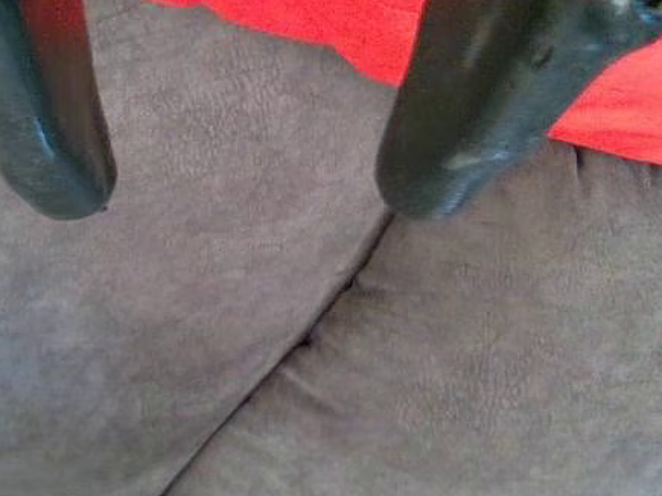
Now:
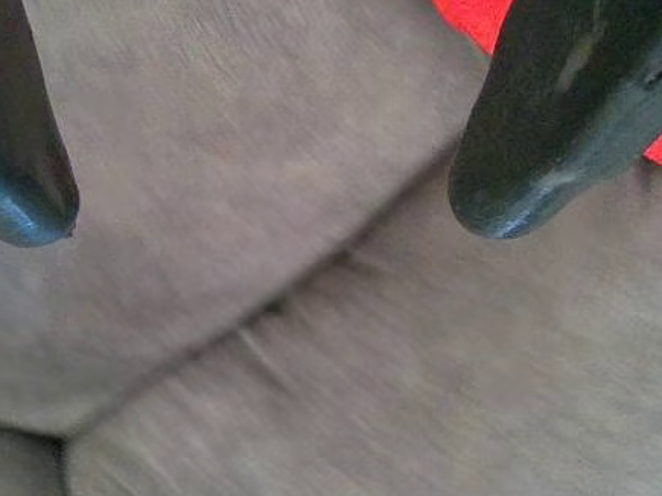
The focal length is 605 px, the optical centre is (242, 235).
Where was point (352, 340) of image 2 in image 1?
[379, 356]
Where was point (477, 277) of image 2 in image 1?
[467, 277]
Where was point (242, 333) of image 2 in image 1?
[285, 373]
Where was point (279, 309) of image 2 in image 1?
[310, 343]
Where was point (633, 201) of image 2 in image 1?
[577, 185]
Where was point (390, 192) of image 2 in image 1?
[376, 220]
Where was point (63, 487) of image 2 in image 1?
out of view
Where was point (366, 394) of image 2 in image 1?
[404, 400]
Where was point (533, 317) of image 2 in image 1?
[523, 299]
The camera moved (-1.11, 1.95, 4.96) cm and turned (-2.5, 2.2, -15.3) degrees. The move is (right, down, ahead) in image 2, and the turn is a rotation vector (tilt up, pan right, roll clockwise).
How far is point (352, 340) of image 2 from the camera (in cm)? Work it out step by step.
Match in image 1: (379, 356)
Lens distortion: small
Corrected for the turn = (379, 356) rotated by (2.5, -2.2, 15.3) degrees = (321, 357)
Disparity in x = 321 - 352 = -31 px
Pixels from centre = 321 - 242 = 79 px
Depth = (focal length × move right - pixels from centre × move ahead) / disparity = (605 × (-1.11) - 79 × 4.96) / (-31) = (-671.55 - 391.84) / (-31) = -1063.39 / (-31) = 34.3 cm
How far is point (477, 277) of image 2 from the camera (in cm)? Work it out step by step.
Match in image 1: (467, 277)
Lens distortion: small
Corrected for the turn = (467, 277) rotated by (2.5, -2.2, 15.3) degrees = (425, 304)
Disparity in x = 425 - 477 = -52 px
Pixels from centre = 425 - 242 = 183 px
Depth = (focal length × move right - pixels from centre × move ahead) / disparity = (605 × (-1.11) - 183 × 4.96) / (-52) = (-671.55 - 907.68) / (-52) = -1579.23 / (-52) = 30.4 cm
